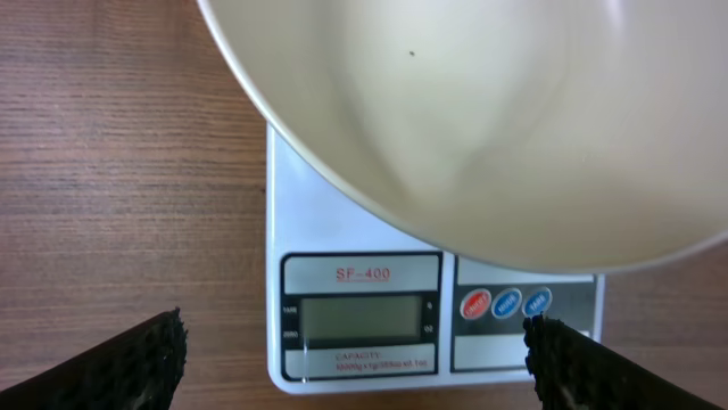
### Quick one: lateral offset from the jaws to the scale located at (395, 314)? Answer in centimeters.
Right: 1.3 centimeters

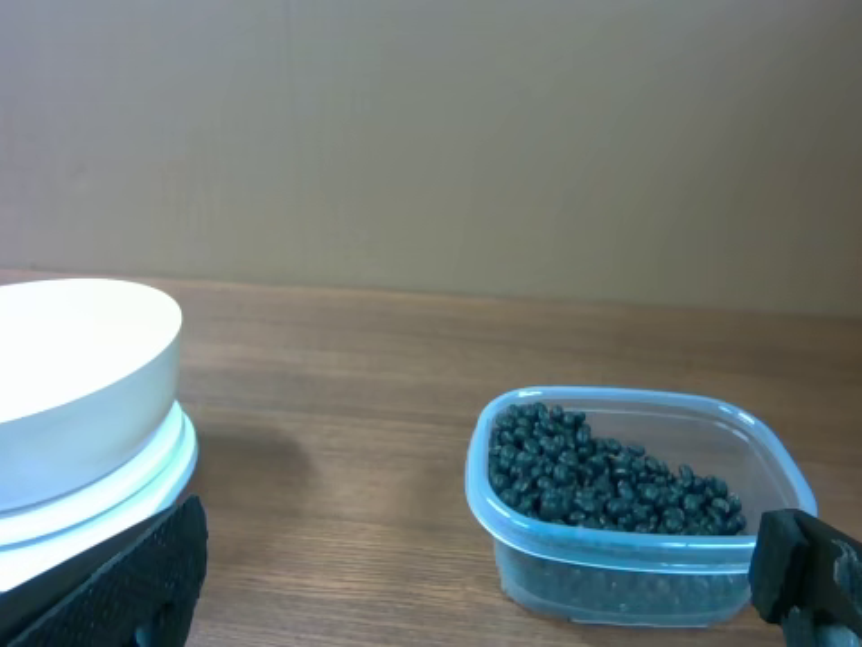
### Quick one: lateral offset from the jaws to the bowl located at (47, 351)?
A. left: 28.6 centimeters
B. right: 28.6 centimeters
A

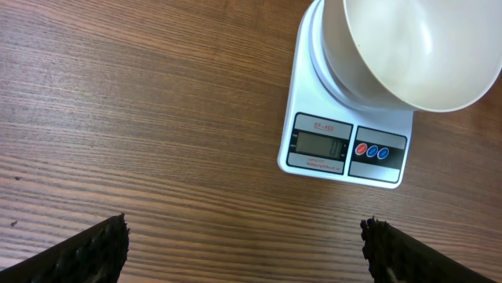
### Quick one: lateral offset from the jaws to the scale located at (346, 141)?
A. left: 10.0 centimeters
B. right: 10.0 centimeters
B

